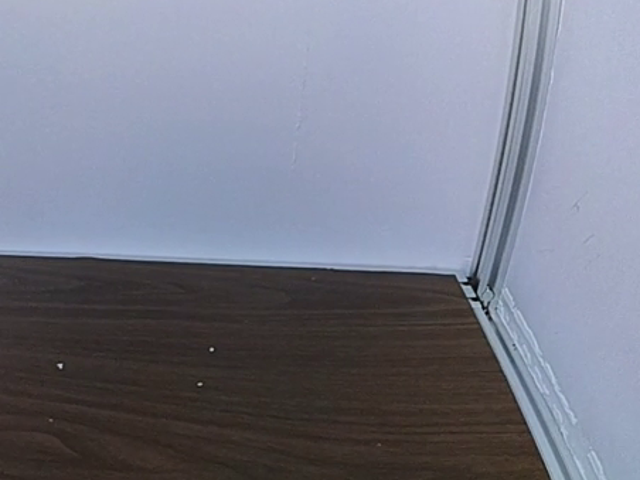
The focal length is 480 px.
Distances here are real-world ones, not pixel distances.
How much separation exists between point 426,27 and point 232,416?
14.11 inches

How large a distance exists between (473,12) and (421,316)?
28.1 centimetres

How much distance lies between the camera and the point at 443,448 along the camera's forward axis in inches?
10.65

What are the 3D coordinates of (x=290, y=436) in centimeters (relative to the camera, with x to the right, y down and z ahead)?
(-1.7, 11.8, 27.2)

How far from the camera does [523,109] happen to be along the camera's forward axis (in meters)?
0.413

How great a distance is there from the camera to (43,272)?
0.416m

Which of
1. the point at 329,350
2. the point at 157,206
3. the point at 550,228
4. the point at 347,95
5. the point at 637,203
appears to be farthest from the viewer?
the point at 157,206

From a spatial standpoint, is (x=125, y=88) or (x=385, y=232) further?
(x=385, y=232)

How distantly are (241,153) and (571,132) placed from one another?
296mm

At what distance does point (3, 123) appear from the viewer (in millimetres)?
413

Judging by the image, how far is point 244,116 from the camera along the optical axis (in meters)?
0.428

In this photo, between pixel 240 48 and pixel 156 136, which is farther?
pixel 156 136

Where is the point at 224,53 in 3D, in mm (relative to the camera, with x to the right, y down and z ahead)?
(-84, -168, 404)

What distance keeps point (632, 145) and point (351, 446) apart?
0.896ft

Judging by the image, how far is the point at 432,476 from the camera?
0.250 m

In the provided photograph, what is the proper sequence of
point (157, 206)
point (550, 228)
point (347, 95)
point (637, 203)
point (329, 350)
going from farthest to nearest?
point (157, 206) > point (347, 95) > point (550, 228) > point (329, 350) > point (637, 203)

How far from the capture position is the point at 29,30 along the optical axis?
0.379m

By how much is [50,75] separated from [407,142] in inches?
13.82

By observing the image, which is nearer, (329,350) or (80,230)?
(329,350)

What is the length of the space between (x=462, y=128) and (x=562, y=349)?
221 mm

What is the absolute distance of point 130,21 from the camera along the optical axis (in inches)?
15.22

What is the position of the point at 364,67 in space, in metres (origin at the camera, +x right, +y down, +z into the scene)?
(0.041, -0.156, 0.414)

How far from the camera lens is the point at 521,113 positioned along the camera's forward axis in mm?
415
